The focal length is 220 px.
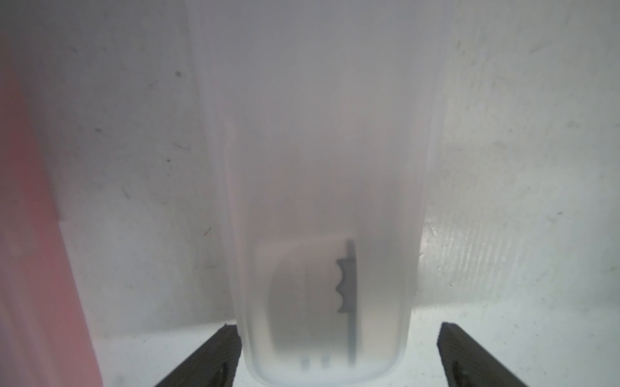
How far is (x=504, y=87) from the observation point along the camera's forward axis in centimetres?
8.9

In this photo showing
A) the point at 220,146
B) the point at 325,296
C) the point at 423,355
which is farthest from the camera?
the point at 423,355

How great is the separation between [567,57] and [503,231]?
0.07 m

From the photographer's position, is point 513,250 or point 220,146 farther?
point 513,250

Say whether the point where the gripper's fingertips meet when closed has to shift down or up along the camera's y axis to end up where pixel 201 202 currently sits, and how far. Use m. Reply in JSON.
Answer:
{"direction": "up", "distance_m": 0.051}

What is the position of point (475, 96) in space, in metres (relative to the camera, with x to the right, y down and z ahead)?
(0.061, -0.042, 0.089)

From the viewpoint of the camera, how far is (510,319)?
0.13m

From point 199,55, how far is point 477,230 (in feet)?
0.45

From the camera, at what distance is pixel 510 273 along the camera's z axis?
0.12m

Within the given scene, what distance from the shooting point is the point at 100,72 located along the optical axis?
2.90 inches

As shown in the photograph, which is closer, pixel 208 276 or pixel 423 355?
pixel 208 276

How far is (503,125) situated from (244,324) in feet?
0.48

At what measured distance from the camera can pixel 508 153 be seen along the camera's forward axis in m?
0.10

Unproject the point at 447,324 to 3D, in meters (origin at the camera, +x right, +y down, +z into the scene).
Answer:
(0.048, 0.044, 0.086)

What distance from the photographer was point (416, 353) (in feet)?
0.42

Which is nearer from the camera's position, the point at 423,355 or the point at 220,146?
the point at 220,146

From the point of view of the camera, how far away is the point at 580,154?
100mm

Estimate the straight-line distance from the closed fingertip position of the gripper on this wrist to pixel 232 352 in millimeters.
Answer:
40

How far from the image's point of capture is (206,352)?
7.6 cm

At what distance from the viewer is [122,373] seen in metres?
0.11

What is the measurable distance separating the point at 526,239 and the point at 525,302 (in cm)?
3.9

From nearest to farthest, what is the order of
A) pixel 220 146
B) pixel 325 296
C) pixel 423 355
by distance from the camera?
pixel 220 146
pixel 325 296
pixel 423 355

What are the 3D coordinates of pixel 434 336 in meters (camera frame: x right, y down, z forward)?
(0.062, 0.071, 0.125)

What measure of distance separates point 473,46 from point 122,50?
0.412 ft

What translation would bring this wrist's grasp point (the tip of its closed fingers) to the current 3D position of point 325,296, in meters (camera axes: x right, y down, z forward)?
(-0.001, -0.008, 0.011)

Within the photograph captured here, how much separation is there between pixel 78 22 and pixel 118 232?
6.9cm

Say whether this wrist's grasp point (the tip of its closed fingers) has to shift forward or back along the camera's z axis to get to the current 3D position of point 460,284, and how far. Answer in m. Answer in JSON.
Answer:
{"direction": "forward", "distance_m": 0.020}
